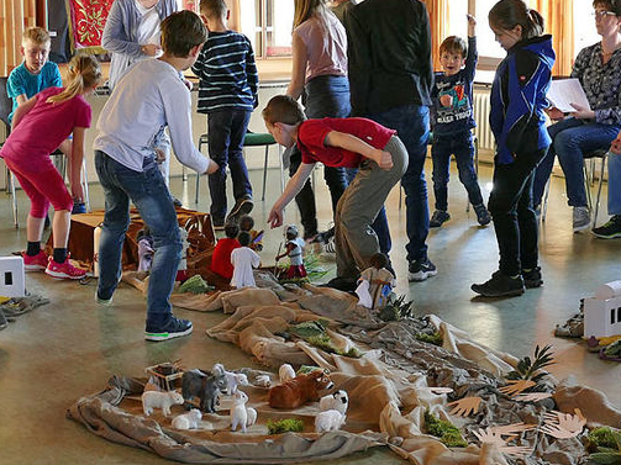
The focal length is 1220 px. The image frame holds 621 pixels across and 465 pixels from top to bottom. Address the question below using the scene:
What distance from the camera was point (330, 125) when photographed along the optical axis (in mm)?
5619

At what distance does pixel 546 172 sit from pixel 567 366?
285 cm

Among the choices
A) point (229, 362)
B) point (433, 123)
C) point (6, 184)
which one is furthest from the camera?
point (6, 184)

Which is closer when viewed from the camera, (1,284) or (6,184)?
(1,284)

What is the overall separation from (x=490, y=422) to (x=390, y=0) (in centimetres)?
266

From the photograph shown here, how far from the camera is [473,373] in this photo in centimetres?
462

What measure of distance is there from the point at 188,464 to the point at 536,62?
9.26 ft

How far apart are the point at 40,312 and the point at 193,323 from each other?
2.48ft

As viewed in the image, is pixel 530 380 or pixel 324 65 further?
pixel 324 65

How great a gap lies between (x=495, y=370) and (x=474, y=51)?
3847 mm

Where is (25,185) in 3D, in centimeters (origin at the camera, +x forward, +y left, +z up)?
(666, 155, 25)

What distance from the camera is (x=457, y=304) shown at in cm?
588

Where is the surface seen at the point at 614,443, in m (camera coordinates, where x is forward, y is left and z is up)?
(3.82, -0.96, -0.67)

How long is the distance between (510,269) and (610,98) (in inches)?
89.7

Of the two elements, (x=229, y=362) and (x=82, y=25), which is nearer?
(x=229, y=362)

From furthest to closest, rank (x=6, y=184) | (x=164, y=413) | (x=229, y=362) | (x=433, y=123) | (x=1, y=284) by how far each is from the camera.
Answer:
(x=6, y=184), (x=433, y=123), (x=1, y=284), (x=229, y=362), (x=164, y=413)

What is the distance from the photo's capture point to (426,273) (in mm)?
6398

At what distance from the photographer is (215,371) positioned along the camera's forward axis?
14.6ft

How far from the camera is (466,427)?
4083mm

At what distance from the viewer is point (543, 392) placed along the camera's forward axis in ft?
14.2

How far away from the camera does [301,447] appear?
3.90 metres

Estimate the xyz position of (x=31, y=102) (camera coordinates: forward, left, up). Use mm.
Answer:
(6727, 1529, 710)

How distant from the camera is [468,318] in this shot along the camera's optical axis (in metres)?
5.60
